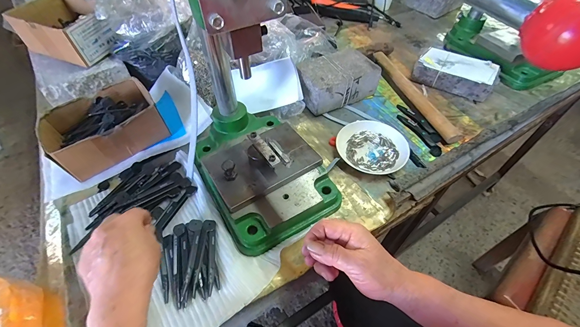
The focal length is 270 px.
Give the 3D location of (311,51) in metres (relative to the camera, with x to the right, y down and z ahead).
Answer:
(0.044, -0.233, 0.567)

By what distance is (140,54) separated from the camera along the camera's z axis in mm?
505

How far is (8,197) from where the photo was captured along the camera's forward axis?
3.309ft

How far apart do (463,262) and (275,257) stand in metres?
0.791

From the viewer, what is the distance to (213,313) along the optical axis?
306 millimetres

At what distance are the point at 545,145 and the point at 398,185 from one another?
3.564 feet

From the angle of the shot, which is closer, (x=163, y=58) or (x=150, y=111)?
(x=150, y=111)

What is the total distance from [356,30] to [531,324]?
70.6 cm

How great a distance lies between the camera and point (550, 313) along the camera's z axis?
42.3 cm

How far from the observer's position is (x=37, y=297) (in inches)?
12.42

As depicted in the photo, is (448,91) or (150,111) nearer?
(150,111)

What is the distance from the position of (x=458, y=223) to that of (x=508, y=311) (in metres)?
0.752

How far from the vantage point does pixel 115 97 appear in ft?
1.598

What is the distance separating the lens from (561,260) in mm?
465

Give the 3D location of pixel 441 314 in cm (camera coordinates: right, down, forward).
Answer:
(15.4, 15.3, 27.7)

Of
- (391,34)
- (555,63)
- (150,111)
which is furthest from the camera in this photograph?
(391,34)

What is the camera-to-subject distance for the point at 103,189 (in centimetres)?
42.6

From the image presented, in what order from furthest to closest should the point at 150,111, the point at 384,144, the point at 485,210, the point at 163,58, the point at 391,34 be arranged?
the point at 485,210
the point at 391,34
the point at 163,58
the point at 384,144
the point at 150,111

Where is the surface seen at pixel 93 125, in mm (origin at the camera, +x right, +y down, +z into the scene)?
(-319, -62, 442)

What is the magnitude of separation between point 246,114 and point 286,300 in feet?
0.977

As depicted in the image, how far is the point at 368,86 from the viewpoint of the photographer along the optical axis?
1.772ft

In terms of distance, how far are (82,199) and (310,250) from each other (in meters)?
0.362

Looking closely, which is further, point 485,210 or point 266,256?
point 485,210
